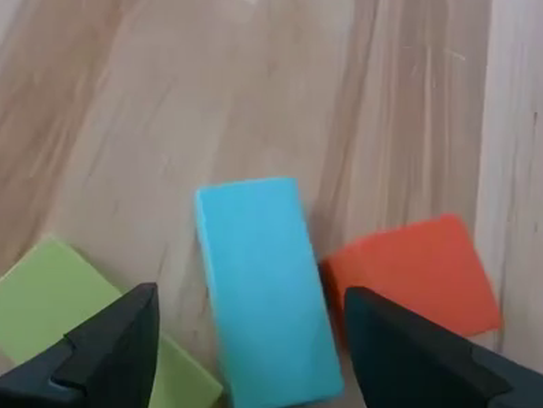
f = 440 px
Suppose the camera were aimed squarely at the blue block located at (266, 289). Which way, left or right, should it pan to center the red block located at (413, 277)?

right

Putting the red block located at (413, 277) and the green block located at (51, 299) in a lunchbox without changing their sideways order in the image, on which side does the red block located at (413, 277) end up: right or left?

right

With a horizontal ruler's zero at the left edge of the photo, which has the larger reading, the blue block located at (266, 289) or the green block located at (51, 299)?

the blue block

